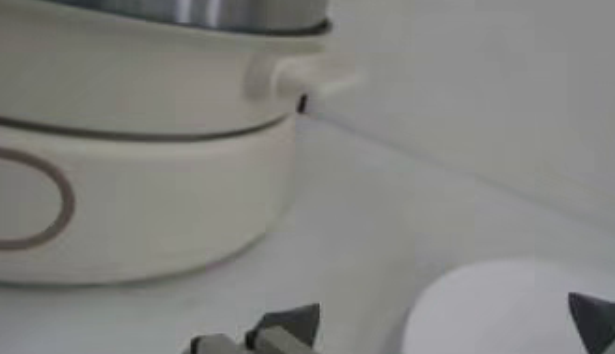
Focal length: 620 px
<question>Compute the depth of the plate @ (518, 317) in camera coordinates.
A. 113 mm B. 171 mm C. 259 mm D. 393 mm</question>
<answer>D. 393 mm</answer>
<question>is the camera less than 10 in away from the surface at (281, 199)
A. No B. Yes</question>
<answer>A. No</answer>
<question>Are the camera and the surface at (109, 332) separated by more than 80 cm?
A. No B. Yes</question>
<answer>A. No</answer>
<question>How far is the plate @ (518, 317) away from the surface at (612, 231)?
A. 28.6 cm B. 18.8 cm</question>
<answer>A. 28.6 cm</answer>
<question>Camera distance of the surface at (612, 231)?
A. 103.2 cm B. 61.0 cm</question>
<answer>B. 61.0 cm</answer>
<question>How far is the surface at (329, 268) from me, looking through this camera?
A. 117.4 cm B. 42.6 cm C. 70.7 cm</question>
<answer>B. 42.6 cm</answer>
